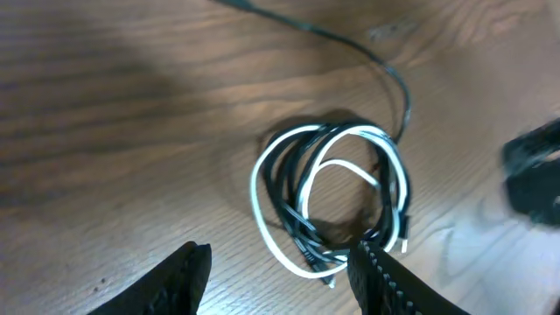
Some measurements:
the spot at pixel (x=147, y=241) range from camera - 170 mm
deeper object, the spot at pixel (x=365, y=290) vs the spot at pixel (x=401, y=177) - The spot at pixel (x=401, y=177)
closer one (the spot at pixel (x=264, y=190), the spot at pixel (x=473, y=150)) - The spot at pixel (x=264, y=190)
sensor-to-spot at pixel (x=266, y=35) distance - 233 mm
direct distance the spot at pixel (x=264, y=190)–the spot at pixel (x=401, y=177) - 127 mm
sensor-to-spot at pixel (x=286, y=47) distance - 241 mm
